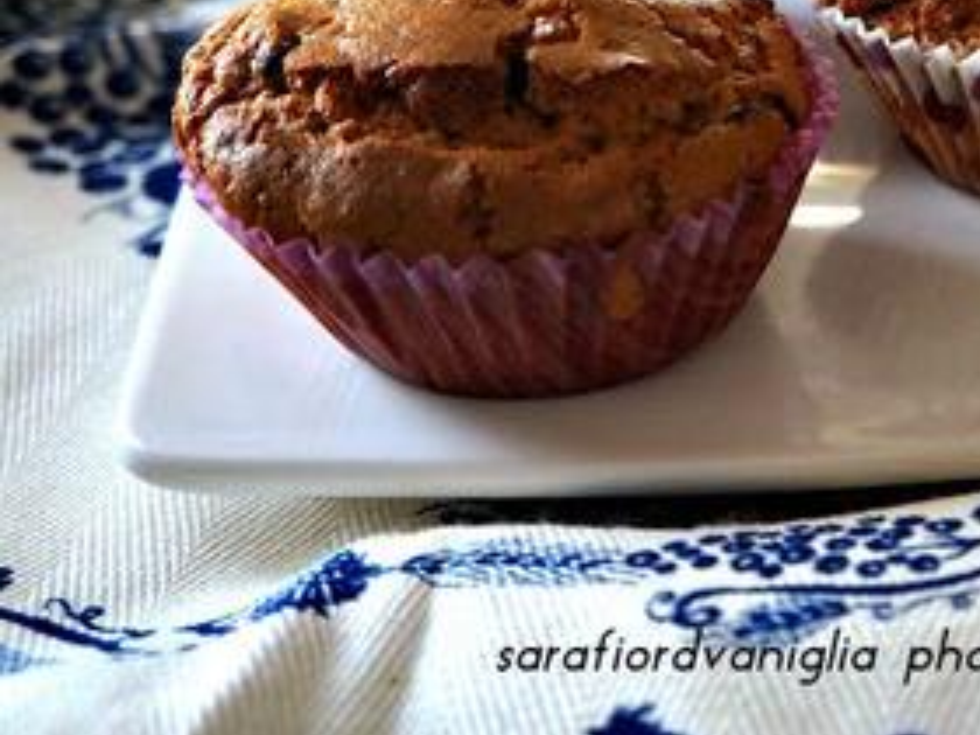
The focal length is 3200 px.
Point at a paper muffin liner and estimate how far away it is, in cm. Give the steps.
Location: (554, 288)
Edge pixels: (330, 330), (778, 239)
Apparent span = √((778 − 330)² + (330 − 239)²) = 457 px
Actual span ≈ 5.4 cm
Depth = focal length × actual span ÷ apparent span = 3200 × 5.4 ÷ 457 = 37.8 cm
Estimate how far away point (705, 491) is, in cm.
37.0
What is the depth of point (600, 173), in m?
0.375
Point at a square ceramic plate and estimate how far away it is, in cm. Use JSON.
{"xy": [855, 341], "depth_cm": 39.1}
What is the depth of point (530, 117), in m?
0.380
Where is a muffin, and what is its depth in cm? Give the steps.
Location: (505, 155)
Edge pixels: (176, 141), (806, 162)
Apparent span = √((806 − 176)² + (162 − 141)²) = 630 px
Actual span ≈ 7.5 cm
Depth = focal length × actual span ÷ apparent span = 3200 × 7.5 ÷ 630 = 38.1 cm
